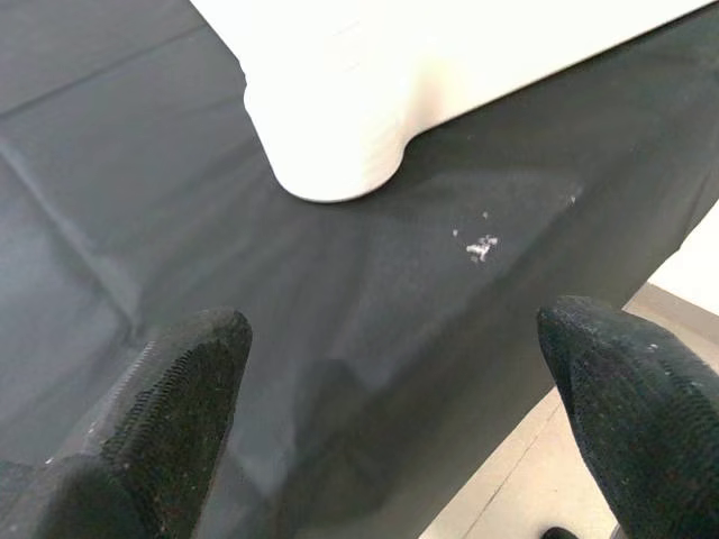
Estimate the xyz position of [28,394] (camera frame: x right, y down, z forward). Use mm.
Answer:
(-113, 41, 155)

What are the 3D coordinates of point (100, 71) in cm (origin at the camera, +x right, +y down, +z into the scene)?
(-15.9, -12.1, 27.6)

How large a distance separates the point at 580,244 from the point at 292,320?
12.6cm

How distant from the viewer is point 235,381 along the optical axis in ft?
0.304

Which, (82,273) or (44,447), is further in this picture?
(82,273)

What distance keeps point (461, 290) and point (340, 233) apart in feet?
0.174

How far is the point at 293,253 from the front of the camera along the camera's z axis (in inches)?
7.13

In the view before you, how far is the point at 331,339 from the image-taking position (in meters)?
0.159

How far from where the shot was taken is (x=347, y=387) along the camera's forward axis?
0.492ft

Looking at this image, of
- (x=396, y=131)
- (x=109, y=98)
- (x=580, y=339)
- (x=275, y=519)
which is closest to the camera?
(x=580, y=339)

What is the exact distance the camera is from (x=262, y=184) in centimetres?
20.4

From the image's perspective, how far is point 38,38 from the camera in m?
0.311

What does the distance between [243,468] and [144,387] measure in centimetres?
8.2

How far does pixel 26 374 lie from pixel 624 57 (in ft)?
0.992

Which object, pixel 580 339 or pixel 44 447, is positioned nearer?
pixel 580 339

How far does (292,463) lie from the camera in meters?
0.137

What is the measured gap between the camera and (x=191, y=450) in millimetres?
72

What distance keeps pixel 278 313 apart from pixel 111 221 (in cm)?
8.9

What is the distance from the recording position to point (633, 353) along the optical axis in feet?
0.232

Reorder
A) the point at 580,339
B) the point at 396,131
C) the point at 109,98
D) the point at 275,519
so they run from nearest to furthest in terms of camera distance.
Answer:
1. the point at 580,339
2. the point at 275,519
3. the point at 396,131
4. the point at 109,98

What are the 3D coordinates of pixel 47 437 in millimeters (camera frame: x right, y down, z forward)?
(-100, 52, 145)
